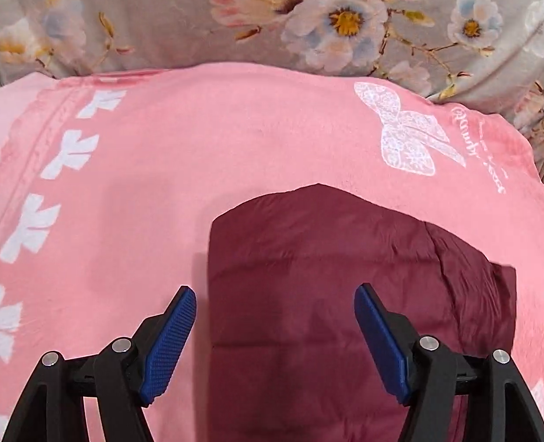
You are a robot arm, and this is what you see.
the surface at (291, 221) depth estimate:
0.209 m
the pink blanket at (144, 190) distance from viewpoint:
0.332 m
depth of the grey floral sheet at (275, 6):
0.379 m
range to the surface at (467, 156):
0.455 m
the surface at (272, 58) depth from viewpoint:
0.505 m
